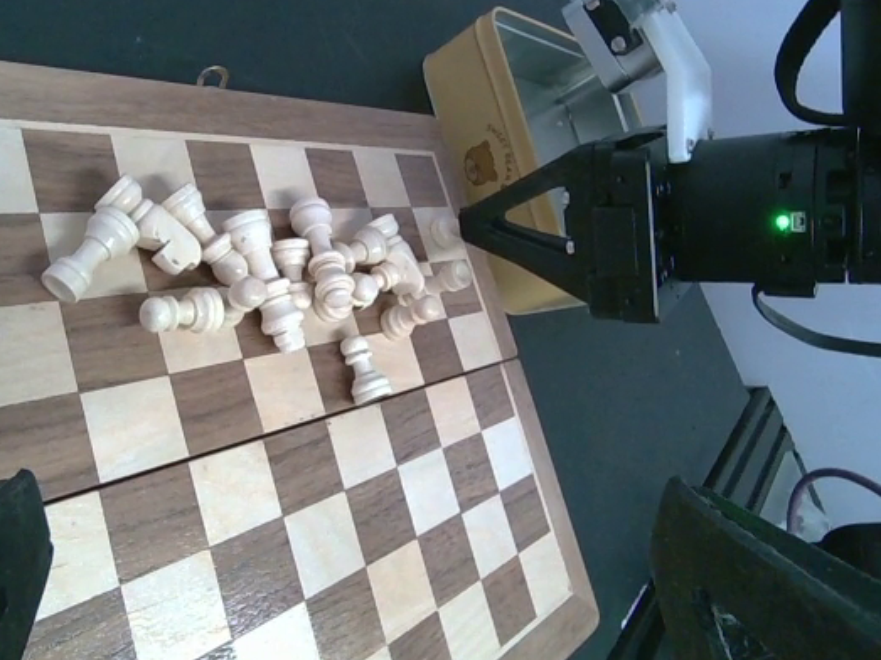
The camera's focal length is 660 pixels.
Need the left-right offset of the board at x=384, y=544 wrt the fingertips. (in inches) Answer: Right 0.5 in
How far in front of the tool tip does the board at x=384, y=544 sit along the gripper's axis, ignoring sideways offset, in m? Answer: Approx. 0.121 m
